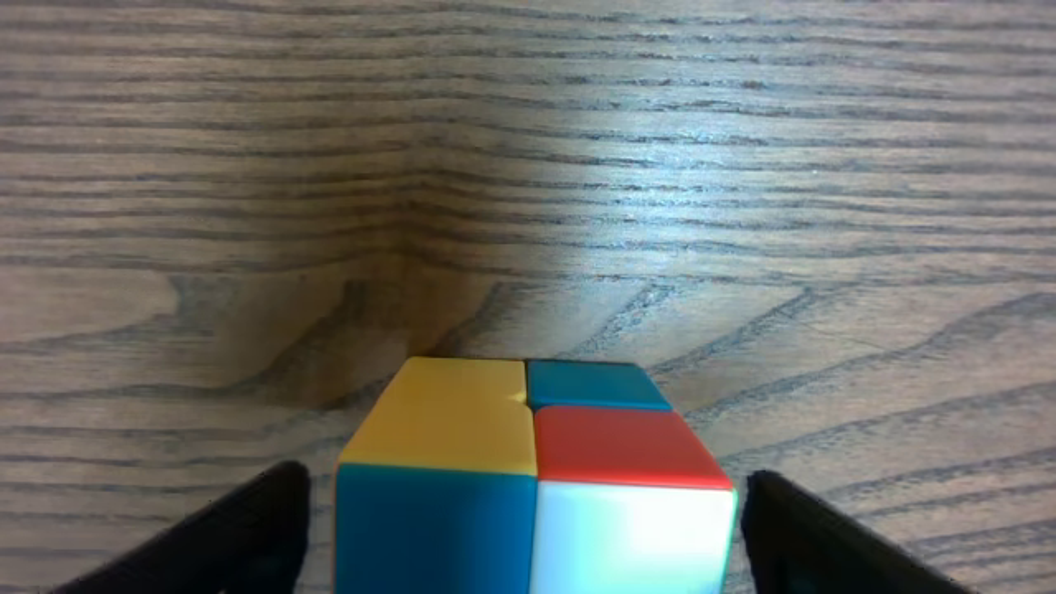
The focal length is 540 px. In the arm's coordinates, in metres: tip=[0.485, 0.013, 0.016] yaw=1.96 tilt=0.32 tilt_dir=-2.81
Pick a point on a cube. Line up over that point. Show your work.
Cube: pixel (494, 411)
Spot straight below the gripper: (524, 488)
Error right in the image ≈ -0.005 m
Error up in the image ≈ 0.017 m
Image right, in the arm's axes = (cos(yaw), sin(yaw)) = (cos(1.96), sin(1.96)) = (-0.379, 0.925)
Image up, in the arm's axes = (-sin(yaw), cos(yaw)) = (-0.925, -0.379)
Move = error right × image right + error up × image up = -0.005 × (-0.379, 0.925) + 0.017 × (-0.925, -0.379) = (-0.014, -0.011) m
Target = tip + move = (0.485, 0.013) + (-0.014, -0.011) = (0.471, 0.002) m
Distance to move = √((-0.014)² + (-0.011)²) = 0.018 m
Lined up to begin with (within 0.02 m)? 0.018 < 0.02, so yes
